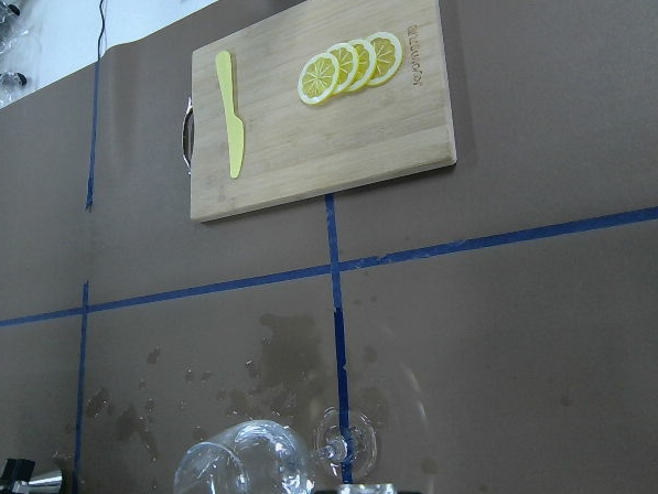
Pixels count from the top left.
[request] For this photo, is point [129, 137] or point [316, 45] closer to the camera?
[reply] point [316, 45]
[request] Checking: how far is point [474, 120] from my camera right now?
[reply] 49.7 centimeters
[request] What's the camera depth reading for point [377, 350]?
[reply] 50.1 centimeters
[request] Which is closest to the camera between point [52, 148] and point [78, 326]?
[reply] point [78, 326]
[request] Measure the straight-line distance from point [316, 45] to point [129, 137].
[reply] 32.6 centimeters
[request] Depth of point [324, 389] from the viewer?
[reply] 52.0 centimeters
